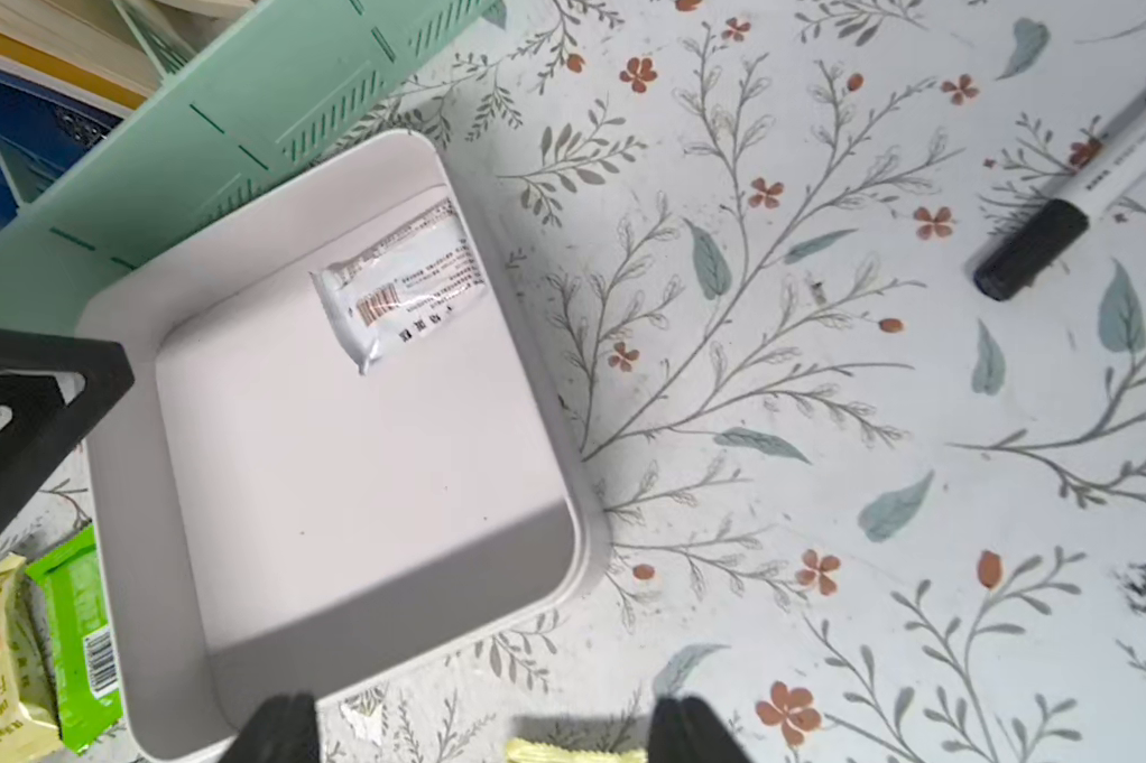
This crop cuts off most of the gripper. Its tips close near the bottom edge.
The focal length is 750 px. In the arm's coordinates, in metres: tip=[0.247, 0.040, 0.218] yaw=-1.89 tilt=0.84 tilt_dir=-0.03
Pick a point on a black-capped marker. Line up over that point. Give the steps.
Black-capped marker: pixel (1135, 160)
Where the gripper would land: (660, 634)
Error right in the image ~ 0.178 m
Error up in the image ~ 0.153 m
Image right, in the arm's axes = (cos(yaw), sin(yaw)) = (cos(-1.89), sin(-1.89)) = (-0.314, -0.949)
Image up, in the arm's axes = (-sin(yaw), cos(yaw)) = (0.949, -0.314)
Move = error right * image right + error up * image up = 0.178 * (-0.314, -0.949) + 0.153 * (0.949, -0.314) = (0.089, -0.217) m
New position = tip + move = (0.247, 0.040) + (0.089, -0.217) = (0.336, -0.177) m
Length of the move = sqrt(0.089**2 + (-0.217)**2) = 0.235 m
Lined up before moving (within 0.02 m)? 0.235 >= 0.02, so no
